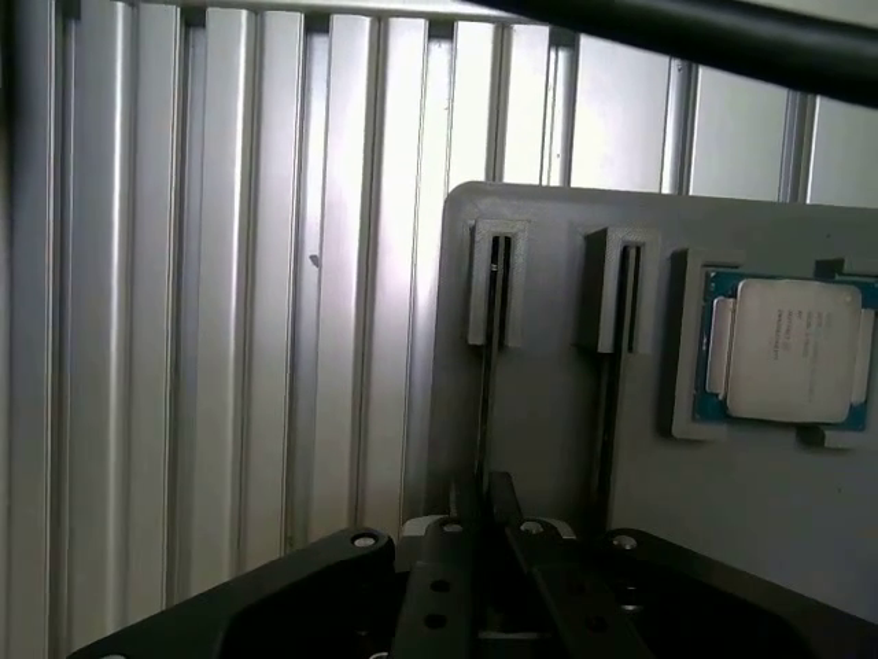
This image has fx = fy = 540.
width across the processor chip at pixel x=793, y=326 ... 1.5 in.
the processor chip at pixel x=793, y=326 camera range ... 6.2 in.
